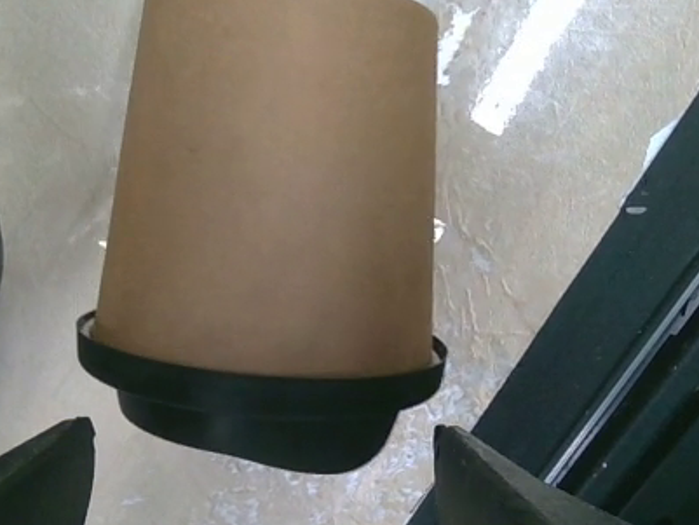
Question: Report the depth value at the spot at (164, 252).
A. 0.08 m
B. 0.13 m
C. 0.35 m
D. 0.21 m
Answer: B

Question: Judging by depth only, is the spot at (82, 501) nearer to the viewer than the spot at (478, 211)?
A. No
B. Yes
Answer: B

Question: From where the camera stands, is the spot at (325, 185) or the spot at (525, 157) closer?
A. the spot at (325, 185)
B. the spot at (525, 157)
Answer: A

Question: Between the spot at (318, 449) and the spot at (663, 47), which is at greater depth?
A. the spot at (318, 449)
B. the spot at (663, 47)
Answer: B

